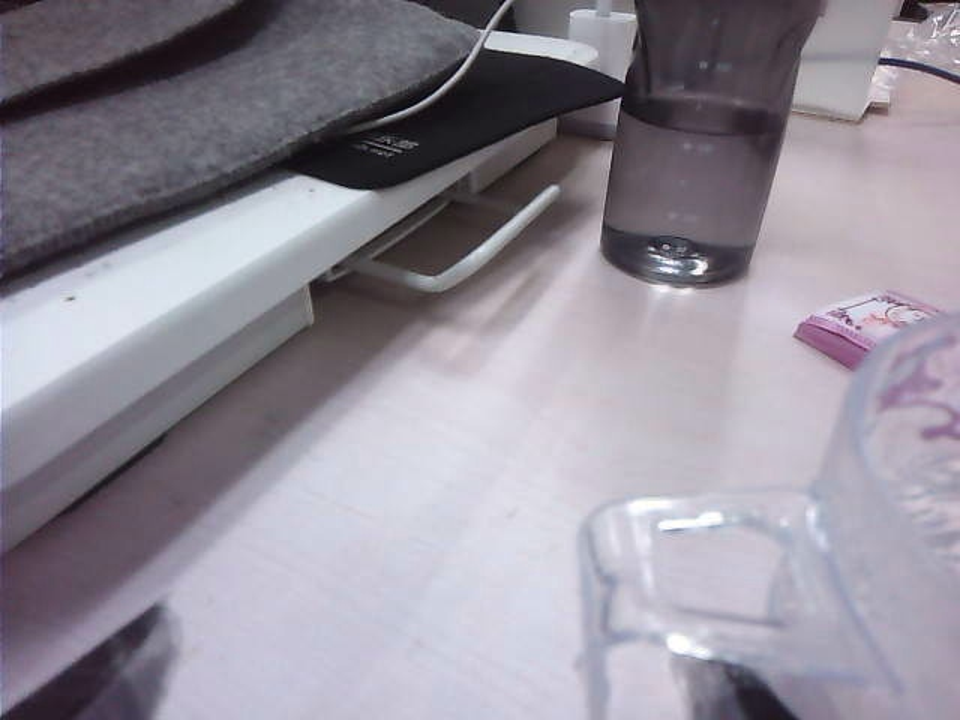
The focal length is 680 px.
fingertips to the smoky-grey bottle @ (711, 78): 9.4 inches
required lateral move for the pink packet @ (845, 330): right
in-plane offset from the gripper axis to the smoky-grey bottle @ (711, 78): right: 3.5 inches, up: 1.9 inches
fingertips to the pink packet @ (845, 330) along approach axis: 6.7 inches
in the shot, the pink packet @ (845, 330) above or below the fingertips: above
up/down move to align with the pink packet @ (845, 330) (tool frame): down: 1.4 inches
